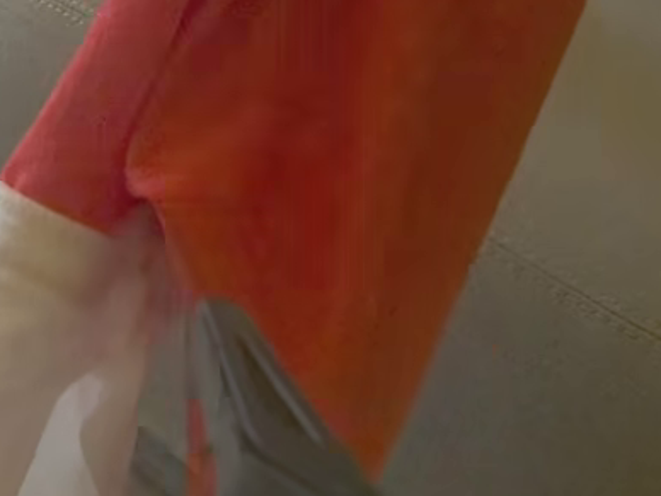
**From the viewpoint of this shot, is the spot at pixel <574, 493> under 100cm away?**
Yes.

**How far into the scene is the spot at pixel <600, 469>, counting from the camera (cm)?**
44cm.

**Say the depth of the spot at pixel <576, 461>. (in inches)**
17in.

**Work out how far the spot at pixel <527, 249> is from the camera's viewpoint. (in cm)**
43cm.

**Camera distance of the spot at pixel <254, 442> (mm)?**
88mm.

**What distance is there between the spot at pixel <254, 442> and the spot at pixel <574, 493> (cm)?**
39cm.

